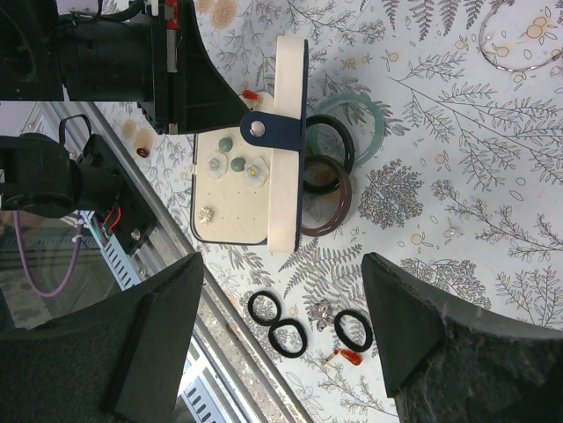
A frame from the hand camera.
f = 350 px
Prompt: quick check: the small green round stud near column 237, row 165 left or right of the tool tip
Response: left

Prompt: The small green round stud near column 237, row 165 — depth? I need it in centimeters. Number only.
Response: 35.0

